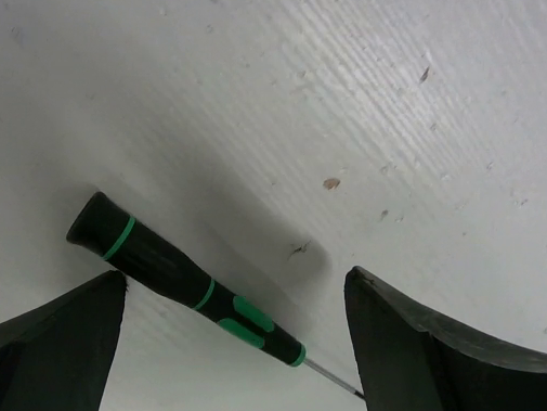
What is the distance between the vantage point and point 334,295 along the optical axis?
0.549ft

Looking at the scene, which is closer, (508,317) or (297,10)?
(297,10)

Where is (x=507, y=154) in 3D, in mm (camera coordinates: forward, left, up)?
(161, -85, 18)

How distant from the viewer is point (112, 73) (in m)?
0.124

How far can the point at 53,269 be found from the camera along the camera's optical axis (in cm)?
14.0

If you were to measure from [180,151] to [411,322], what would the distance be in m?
0.084

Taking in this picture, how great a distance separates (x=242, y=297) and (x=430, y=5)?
115mm

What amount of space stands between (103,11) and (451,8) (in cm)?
10.5

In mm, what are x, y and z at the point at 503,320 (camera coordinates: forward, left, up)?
(190, -100, -50)

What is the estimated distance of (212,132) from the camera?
5.35 inches

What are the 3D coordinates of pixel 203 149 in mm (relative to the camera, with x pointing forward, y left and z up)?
(137, 23, 18)

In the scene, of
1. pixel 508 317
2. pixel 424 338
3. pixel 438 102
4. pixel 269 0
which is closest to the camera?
pixel 424 338

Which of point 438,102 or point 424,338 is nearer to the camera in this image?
point 424,338

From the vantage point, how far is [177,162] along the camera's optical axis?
137mm

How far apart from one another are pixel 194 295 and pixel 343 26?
0.097m

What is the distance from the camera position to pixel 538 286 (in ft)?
0.615

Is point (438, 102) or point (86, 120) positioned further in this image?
point (438, 102)

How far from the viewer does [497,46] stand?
14.6cm

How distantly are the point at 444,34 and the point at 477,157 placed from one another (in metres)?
0.046

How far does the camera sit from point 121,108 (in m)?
0.128

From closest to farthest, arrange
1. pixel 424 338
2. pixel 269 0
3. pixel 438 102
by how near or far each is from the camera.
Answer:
1. pixel 424 338
2. pixel 269 0
3. pixel 438 102

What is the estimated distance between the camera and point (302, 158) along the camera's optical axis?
0.145 metres
